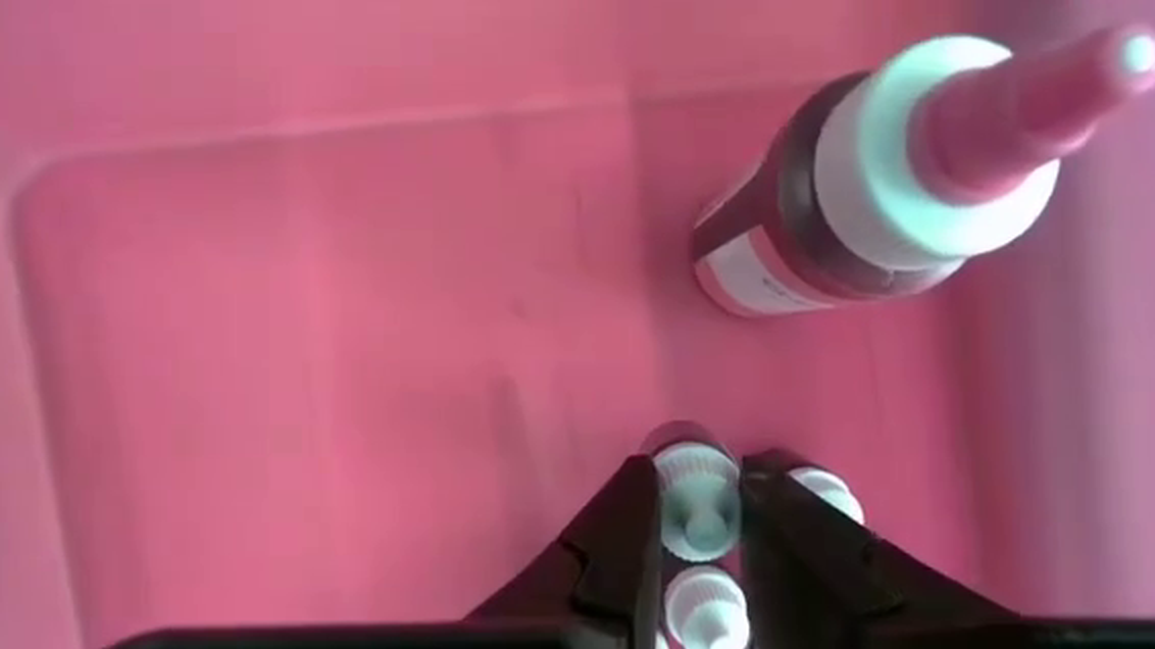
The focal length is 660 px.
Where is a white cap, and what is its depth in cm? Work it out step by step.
Location: (698, 470)
Edges: (693, 440), (705, 560)
Apparent span = √((705 − 693)² + (560 − 440)²) = 121 px
Real span ≈ 2.1 cm
Distance from the camera = focal length × real span ÷ apparent span = 660 × 2.1 ÷ 121 = 11.5 cm
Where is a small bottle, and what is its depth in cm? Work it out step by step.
Location: (898, 184)
Edges: (879, 72), (981, 253)
Apparent span = √((981 − 879)² + (253 − 72)²) = 208 px
Real span ≈ 2.6 cm
Distance from the camera = focal length × real span ÷ apparent span = 660 × 2.6 ÷ 208 = 8.2 cm
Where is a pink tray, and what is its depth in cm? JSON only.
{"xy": [349, 325], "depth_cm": 16.9}
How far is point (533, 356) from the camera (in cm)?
17.4
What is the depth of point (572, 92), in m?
0.171
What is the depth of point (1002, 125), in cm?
6.7
